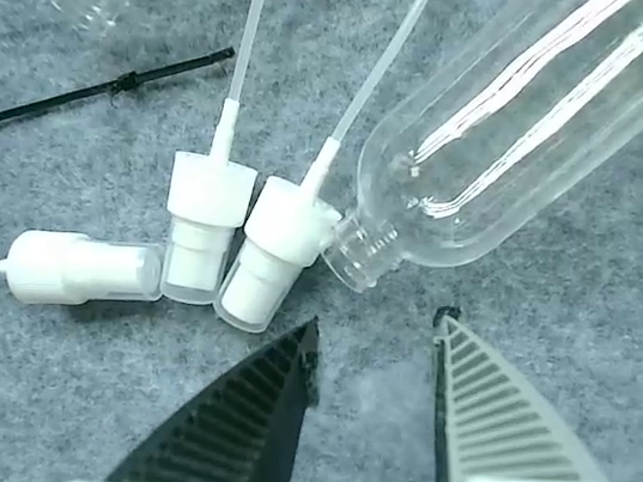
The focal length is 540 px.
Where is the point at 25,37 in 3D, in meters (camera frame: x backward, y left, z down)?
(-0.174, 0.093, -0.064)

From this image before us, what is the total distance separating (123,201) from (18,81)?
5.1 centimetres

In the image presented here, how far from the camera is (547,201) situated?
0.479 ft

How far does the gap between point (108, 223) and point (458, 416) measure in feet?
0.412

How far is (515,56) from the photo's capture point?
0.145 meters

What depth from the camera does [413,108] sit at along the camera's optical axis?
0.496 feet

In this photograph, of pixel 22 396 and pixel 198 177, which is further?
pixel 22 396

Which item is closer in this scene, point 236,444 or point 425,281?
point 236,444

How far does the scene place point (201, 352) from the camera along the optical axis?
0.170 metres

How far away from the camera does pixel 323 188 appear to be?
15.8 centimetres

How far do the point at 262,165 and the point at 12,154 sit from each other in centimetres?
8.4

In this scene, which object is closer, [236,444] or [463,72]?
[236,444]

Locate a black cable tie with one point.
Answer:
(96, 90)

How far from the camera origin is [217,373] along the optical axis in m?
0.170

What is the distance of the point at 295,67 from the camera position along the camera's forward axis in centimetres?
15.7

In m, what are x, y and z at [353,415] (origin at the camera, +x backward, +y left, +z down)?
(-0.162, -0.010, 0.053)

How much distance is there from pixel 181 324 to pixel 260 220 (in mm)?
50

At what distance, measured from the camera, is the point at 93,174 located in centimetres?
17.3
